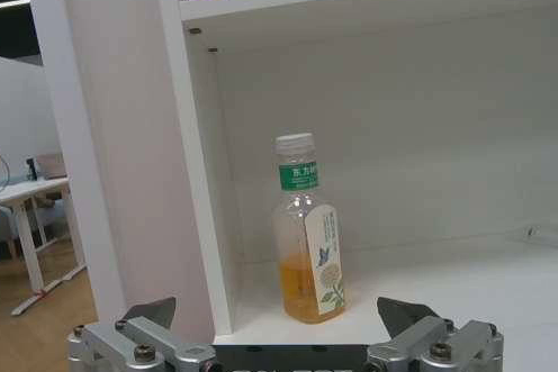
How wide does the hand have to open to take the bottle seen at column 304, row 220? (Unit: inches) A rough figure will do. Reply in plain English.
Side to side, the width of the bottle seen at column 304, row 220 is about 3 in.

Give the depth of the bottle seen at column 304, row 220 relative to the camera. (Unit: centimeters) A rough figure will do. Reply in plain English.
The range from the camera to the bottle seen at column 304, row 220 is 46 cm.

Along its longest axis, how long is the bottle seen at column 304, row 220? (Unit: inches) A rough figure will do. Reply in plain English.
The physical length of the bottle seen at column 304, row 220 comes to roughly 8 in.

